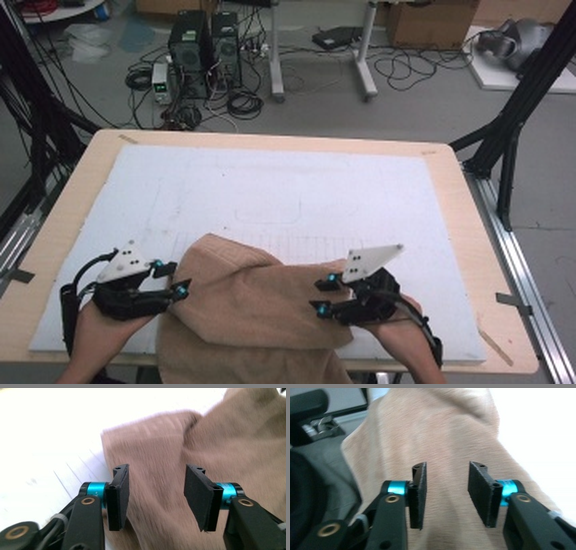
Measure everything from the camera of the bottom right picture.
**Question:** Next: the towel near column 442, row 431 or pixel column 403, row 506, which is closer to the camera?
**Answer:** Pixel column 403, row 506 is nearer the lens.

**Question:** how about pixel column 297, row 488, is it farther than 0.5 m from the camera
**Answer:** no

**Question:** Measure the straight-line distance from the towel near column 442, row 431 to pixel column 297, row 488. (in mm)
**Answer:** ~252 mm

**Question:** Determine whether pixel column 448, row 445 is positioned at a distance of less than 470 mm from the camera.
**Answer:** yes

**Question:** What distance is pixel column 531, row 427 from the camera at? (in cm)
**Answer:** It's 23.4 cm away.

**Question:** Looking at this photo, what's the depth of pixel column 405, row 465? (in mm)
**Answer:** It's roughly 213 mm from the lens.

